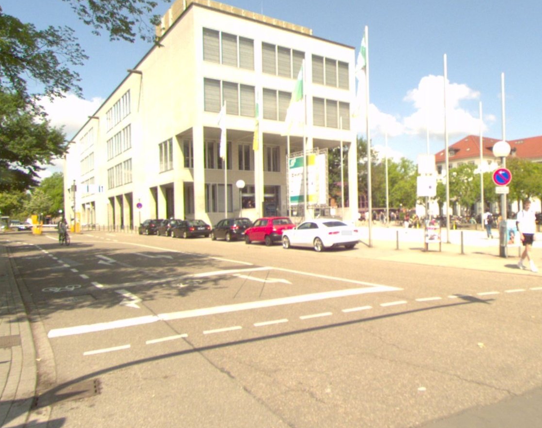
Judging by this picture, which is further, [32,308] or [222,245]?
[222,245]

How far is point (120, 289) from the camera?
37.8ft

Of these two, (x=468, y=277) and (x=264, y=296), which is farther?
(x=468, y=277)

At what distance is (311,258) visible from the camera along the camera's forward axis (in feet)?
56.5

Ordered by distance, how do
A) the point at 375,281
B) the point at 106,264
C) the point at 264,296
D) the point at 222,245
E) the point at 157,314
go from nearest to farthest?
the point at 157,314, the point at 264,296, the point at 375,281, the point at 106,264, the point at 222,245

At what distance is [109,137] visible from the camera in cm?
7040

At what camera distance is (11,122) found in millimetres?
53745

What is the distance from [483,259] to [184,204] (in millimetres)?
33394

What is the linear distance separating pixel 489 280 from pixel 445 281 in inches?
42.9

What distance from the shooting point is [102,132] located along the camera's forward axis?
75.5 m

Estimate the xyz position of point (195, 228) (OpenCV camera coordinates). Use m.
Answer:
(-5.02, 1.08, 33.57)

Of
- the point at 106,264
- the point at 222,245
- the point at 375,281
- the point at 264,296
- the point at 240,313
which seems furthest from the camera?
the point at 222,245

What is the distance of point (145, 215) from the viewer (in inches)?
2109

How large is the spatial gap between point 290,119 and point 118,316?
17459mm

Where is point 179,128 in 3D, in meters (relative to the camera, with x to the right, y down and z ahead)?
(-7.61, -7.66, 42.09)

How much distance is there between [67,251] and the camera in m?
25.3

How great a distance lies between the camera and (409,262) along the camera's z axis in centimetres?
1385

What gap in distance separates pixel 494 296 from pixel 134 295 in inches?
305

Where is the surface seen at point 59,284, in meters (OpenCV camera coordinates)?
(-5.46, 1.92, 13.29)

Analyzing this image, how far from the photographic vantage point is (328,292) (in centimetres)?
920

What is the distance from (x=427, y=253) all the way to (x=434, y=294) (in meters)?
7.97

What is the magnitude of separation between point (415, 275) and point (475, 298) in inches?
143

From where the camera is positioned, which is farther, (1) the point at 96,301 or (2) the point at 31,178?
(2) the point at 31,178
